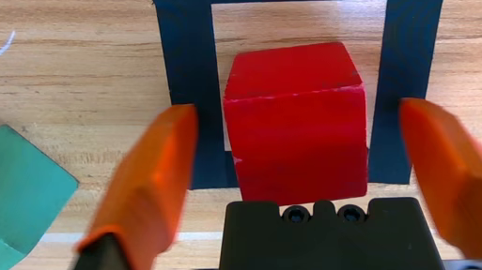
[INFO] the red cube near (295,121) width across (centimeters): 3.9
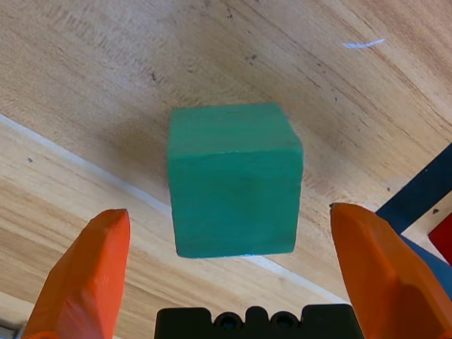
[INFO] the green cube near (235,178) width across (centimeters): 4.0
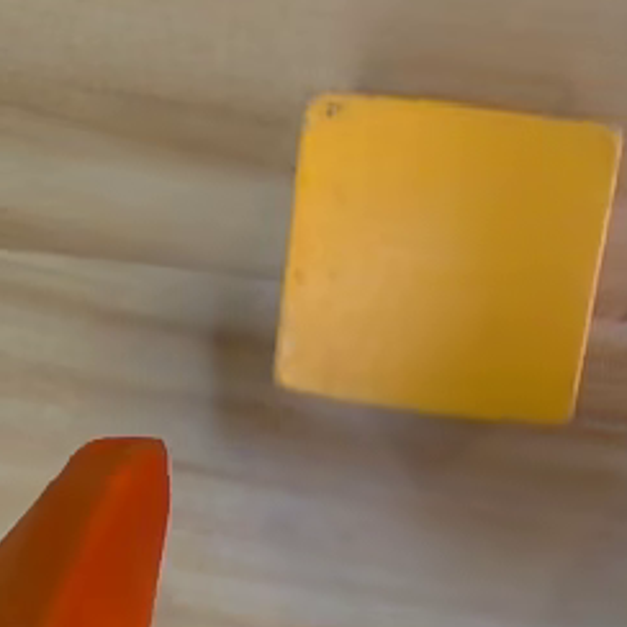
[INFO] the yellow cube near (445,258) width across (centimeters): 3.9
